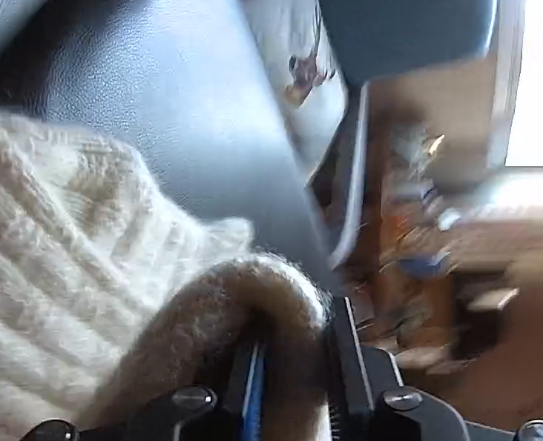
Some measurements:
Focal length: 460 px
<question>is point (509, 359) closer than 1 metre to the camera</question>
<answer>No.</answer>
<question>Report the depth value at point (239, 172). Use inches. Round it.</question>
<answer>15 inches.</answer>
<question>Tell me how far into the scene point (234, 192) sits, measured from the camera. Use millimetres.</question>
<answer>362 millimetres.</answer>
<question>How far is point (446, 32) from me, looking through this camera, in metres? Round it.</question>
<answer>0.98 metres.</answer>
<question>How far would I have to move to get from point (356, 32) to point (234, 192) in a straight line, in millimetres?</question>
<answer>757 millimetres.</answer>
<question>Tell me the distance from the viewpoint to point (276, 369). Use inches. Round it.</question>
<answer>4 inches.</answer>
